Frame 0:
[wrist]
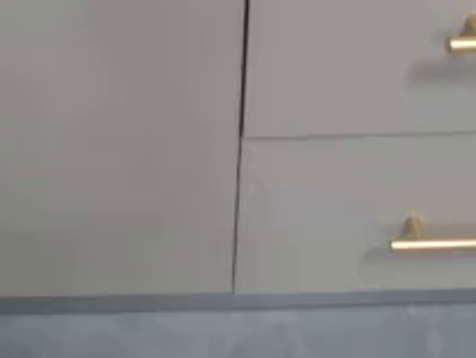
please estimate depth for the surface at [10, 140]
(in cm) It's 62.2 cm away.
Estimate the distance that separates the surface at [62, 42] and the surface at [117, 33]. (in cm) Looks like 4.3 cm.
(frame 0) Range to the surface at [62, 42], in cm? The depth is 54.4 cm.
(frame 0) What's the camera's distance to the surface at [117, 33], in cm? Estimated at 54.0 cm.
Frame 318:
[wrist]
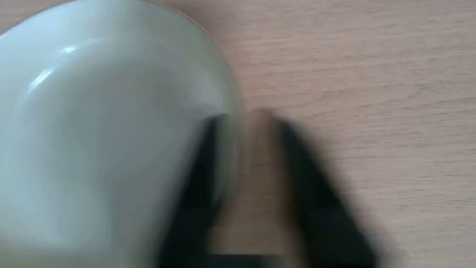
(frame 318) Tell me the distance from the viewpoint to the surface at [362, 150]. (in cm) I'd say 13.4 cm.
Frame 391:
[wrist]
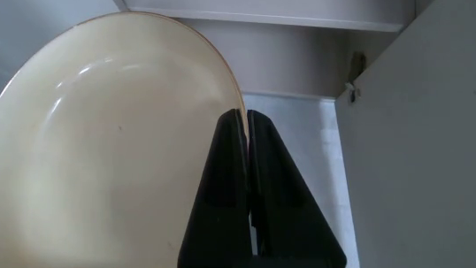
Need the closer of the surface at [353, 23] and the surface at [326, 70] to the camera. The surface at [353, 23], by the look of it.
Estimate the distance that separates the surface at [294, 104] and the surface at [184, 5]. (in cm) Around 48.4 cm, point to point.
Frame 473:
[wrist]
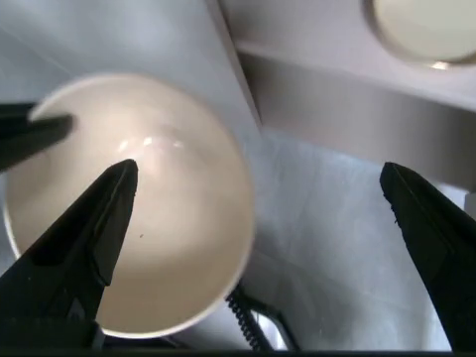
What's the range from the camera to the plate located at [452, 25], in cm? It's about 32.1 cm away.
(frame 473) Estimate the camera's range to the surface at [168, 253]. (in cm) Estimated at 25.9 cm.
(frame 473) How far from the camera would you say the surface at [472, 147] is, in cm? It's 57.3 cm away.
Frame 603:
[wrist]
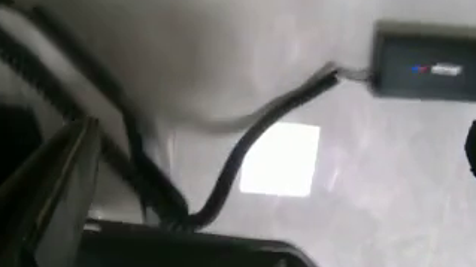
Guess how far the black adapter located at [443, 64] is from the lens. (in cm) Looks like 75.5 cm.
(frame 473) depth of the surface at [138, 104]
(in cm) Its depth is about 21.5 cm.
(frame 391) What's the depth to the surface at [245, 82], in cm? Depth: 71.6 cm.
